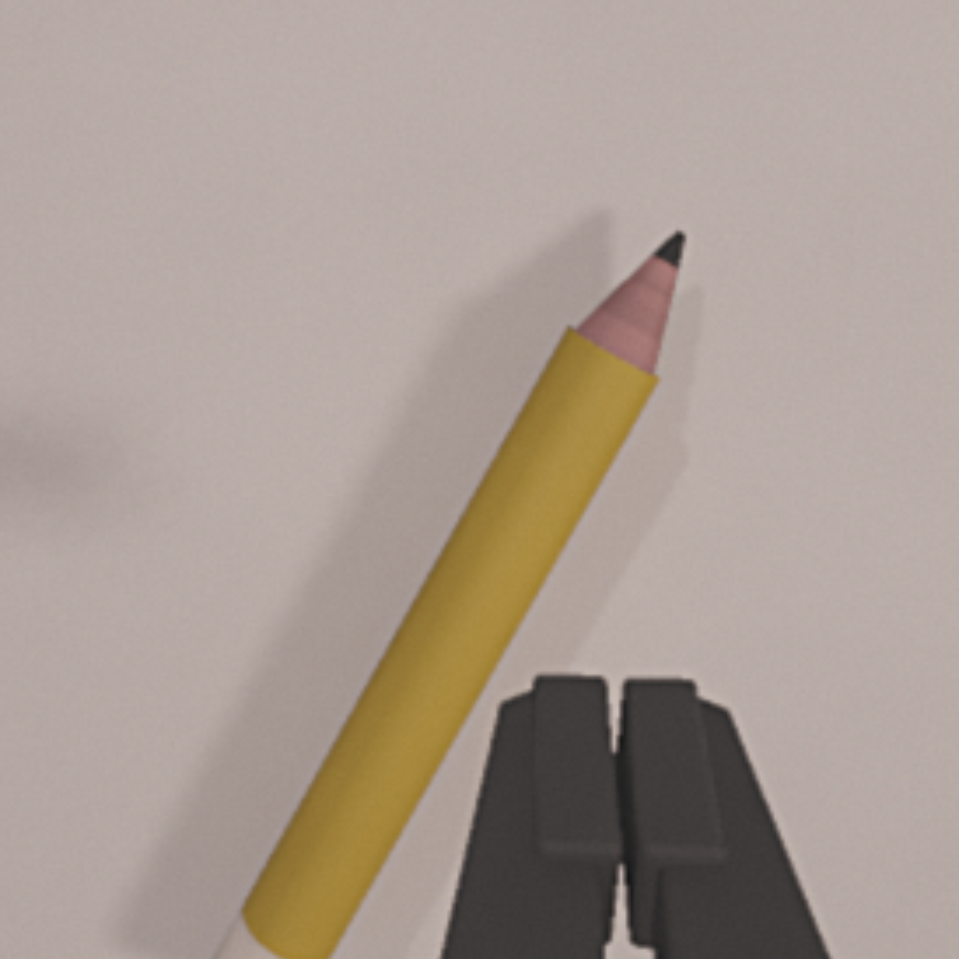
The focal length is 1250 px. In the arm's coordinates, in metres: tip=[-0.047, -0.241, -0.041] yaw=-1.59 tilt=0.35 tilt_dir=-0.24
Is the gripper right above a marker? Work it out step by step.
Marker: pixel (453, 635)
Going straight down, the gripper lands at: (552, 562)
Gap right in the picture ≈ -0.011 m
Gap up in the picture ≈ -0.004 m
Picture right, in the arm's axes = (cos(yaw), sin(yaw)) = (cos(-1.59), sin(-1.59)) = (-0.019, -1.000)
Picture up, in the arm's axes = (-sin(yaw), cos(yaw)) = (1.000, -0.019)
Move = gap right × picture right + gap up × picture up = -0.011 × (-0.019, -1.000) + (-0.004) × (1.000, -0.019) = (-0.004, 0.011) m
Goal = tip + move = (-0.047, -0.241) + (-0.004, 0.011) = (-0.051, -0.230) m
Length of the move = √((-0.004)² + 0.011²) = 0.012 m
Lined up (within 0.02 m)? 0.012 < 0.02, so yes
